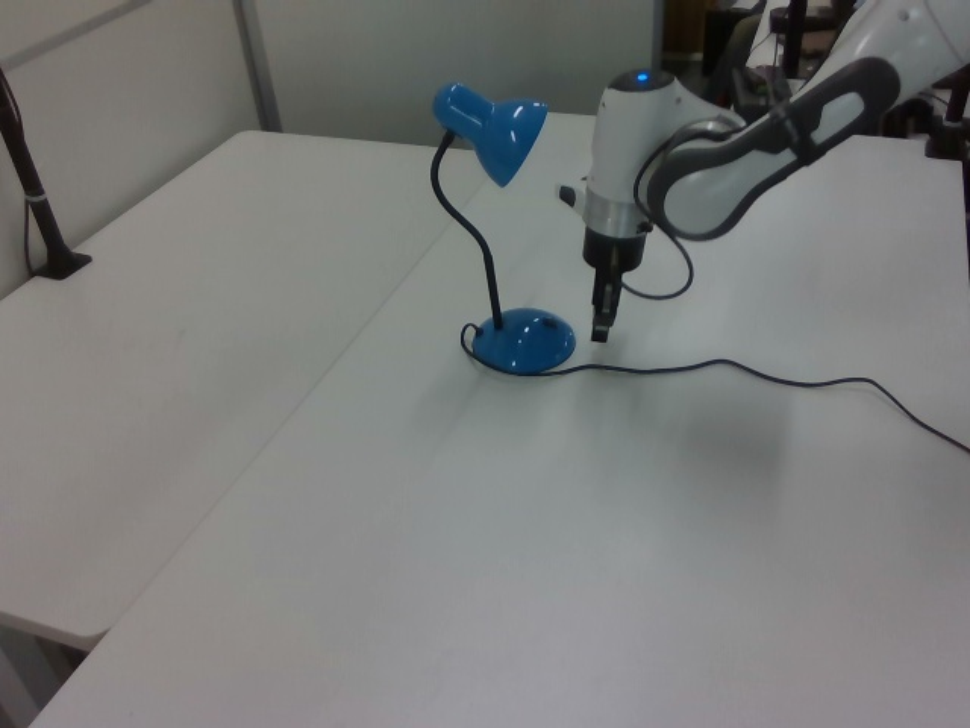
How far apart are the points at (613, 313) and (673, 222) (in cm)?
19.5
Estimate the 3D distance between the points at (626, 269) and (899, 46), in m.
0.382
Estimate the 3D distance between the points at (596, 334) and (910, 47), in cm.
50.0
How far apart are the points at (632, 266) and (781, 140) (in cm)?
26.9
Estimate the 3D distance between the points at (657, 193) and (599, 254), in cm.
16.4
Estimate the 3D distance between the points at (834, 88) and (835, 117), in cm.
2.7
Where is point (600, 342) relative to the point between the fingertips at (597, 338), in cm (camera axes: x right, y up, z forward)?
0.2, -0.4, -1.4
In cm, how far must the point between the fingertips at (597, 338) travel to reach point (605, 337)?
1.5
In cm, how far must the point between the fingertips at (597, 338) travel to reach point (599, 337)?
1.7
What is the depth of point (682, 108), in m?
0.990
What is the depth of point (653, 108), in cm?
98.0
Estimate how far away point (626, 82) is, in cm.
98.8
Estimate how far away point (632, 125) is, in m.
0.990
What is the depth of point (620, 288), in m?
1.149
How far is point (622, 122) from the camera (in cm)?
99.2
